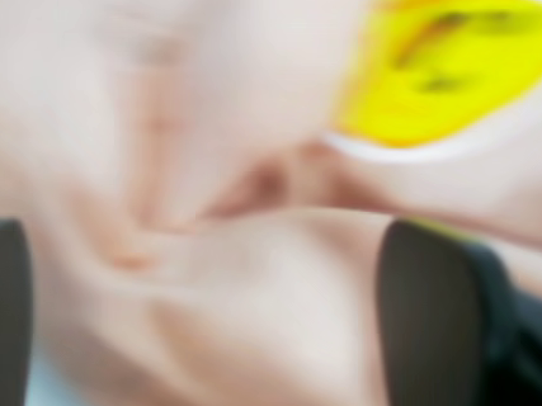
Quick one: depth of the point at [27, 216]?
Approximately 283 millimeters
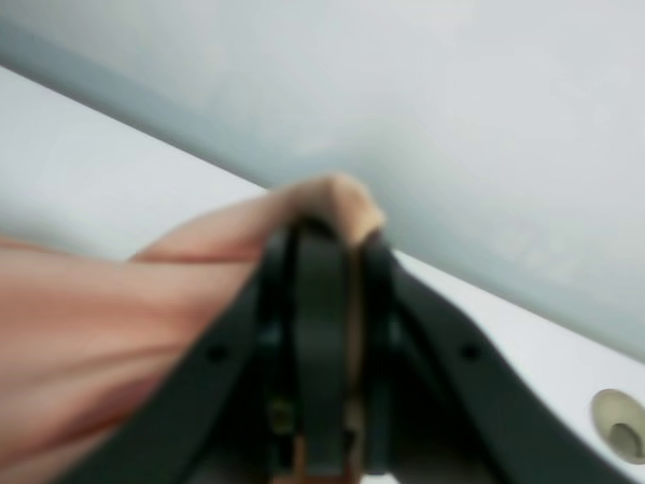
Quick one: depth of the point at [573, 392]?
Approximately 506 millimeters
